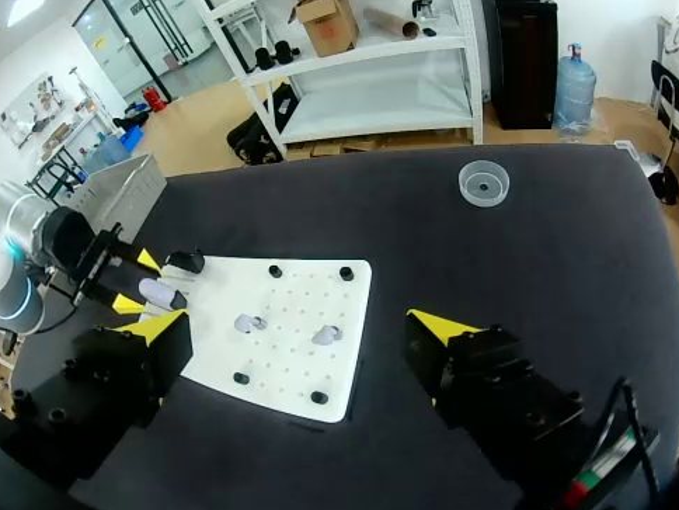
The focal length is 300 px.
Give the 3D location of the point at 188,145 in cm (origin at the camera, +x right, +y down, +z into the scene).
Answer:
(-136.2, -97.0, 231.0)

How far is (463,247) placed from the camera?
0.28 m

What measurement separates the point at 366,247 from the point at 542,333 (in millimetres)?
200

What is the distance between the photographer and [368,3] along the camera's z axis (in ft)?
3.76

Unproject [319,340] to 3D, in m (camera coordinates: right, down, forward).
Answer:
(-0.017, 0.078, 0.262)

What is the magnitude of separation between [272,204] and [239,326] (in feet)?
0.63

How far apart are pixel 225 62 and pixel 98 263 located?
3692 millimetres

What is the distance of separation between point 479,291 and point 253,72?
1507 mm

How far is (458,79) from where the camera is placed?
1.42 m

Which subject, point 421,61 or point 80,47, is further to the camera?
point 80,47

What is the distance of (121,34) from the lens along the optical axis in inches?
94.20

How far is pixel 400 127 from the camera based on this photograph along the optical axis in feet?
4.47

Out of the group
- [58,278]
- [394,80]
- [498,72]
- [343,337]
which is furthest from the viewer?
[394,80]

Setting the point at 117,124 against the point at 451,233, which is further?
the point at 117,124

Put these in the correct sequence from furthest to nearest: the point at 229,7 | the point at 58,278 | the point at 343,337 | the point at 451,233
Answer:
the point at 229,7, the point at 58,278, the point at 451,233, the point at 343,337

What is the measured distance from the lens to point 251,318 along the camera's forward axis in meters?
0.27

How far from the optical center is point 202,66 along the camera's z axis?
2.96 m

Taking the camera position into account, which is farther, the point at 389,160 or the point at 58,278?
the point at 58,278

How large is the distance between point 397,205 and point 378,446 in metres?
0.25

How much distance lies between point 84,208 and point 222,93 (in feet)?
9.53

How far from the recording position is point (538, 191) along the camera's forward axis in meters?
0.28

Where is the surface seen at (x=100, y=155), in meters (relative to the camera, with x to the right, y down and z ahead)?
(-2.229, -0.862, 1.994)

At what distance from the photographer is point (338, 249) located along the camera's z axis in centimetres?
32.5
